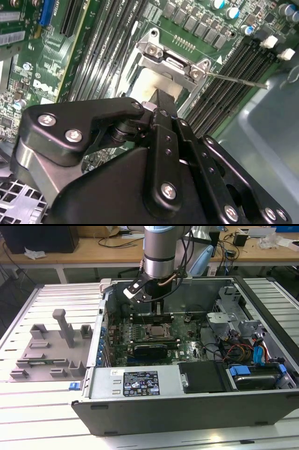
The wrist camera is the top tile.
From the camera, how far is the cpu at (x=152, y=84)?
178 millimetres
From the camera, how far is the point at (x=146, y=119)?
121 millimetres
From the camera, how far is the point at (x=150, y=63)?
165 millimetres
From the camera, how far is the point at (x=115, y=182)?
66 millimetres
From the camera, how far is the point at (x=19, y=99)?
194 millimetres
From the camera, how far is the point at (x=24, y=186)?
253 millimetres
